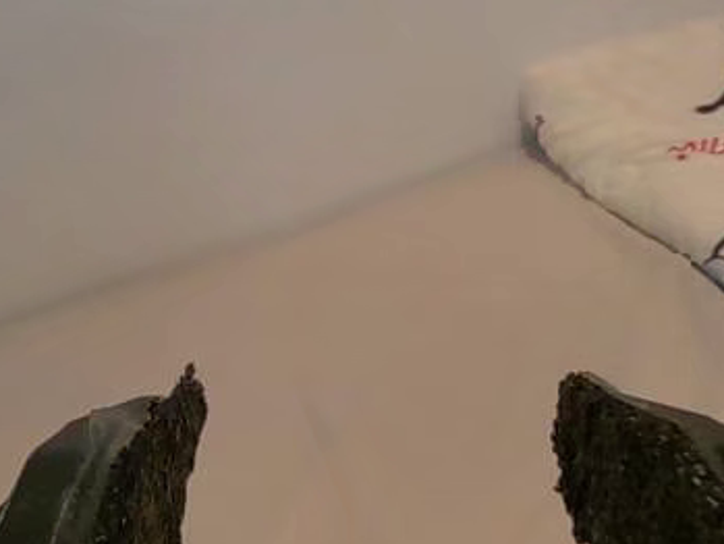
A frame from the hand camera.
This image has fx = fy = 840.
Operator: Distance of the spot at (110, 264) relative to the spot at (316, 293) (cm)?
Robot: 25.4 cm
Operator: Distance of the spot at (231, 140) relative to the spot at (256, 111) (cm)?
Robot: 4.0 cm
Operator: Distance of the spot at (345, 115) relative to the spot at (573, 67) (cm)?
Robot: 25.5 cm
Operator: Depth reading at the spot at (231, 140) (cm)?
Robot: 90.0 cm
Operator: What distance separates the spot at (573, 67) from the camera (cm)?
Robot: 96.2 cm
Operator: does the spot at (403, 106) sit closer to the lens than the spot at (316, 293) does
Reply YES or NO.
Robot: NO
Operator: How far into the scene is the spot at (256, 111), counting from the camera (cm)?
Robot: 89.7 cm
